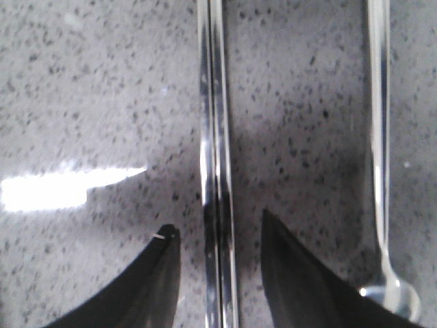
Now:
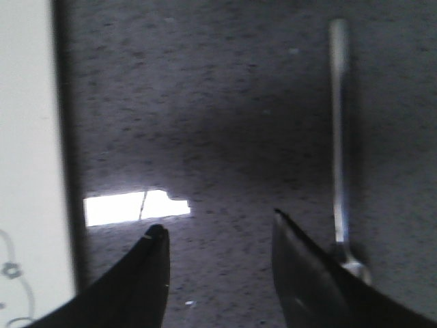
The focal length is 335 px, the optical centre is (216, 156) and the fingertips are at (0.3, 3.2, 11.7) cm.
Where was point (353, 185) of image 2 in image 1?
[396, 163]
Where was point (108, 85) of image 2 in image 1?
out of view
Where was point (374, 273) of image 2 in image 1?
[424, 298]
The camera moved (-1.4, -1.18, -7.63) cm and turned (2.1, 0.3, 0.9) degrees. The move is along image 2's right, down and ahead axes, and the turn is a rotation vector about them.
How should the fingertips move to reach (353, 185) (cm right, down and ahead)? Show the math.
In image 1: (396, 163)
Lens distortion: small
Corrected for the turn = (396, 163) rotated by (-2.1, -0.3, -0.9) degrees = (394, 172)
Parallax in x = 394 - 353 = 41 px
Pixels from centre = 394 - 216 = 178 px
Depth = (focal length * move right - pixels from centre * move ahead) / parallax = (335 * (-1.4) - 178 * (-7.63)) / 41 = (-469 - (-1358.14)) / 41 = 889.14 / 41 = 21.7 cm
Right of the camera = (x - centre x) * depth / focal length = (353 - 216) * 21.7 / 335 = 8.9 cm
Down from the camera = (y - centre y) * depth / focal length = (185 - 156) * 21.7 / 335 = 1.9 cm
From the fingertips = (right, down, depth) - fingertips = (8.9, 1.9, 21.7) - (0.3, 3.2, 11.7) = (8.6, -1.3, 10.0) cm
Between the fingers? no
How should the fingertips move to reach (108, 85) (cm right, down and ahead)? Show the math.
In image 1: out of view, so can't triangulate
Depth ~ 19.6 cm
Right of the camera = (x - centre x) * depth / focal length = (108 - 216) * 19.6 / 335 = -6.3 cm
Down from the camera = (y - centre y) * depth / focal length = (85 - 156) * 19.6 / 335 = -4.2 cm
From the fingertips = (right, down, depth) - fingertips = (-6.3, -4.2, 19.6) - (0.3, 3.2, 11.7) = (-6.6, -7.4, 7.9) cm
Between the fingers? no
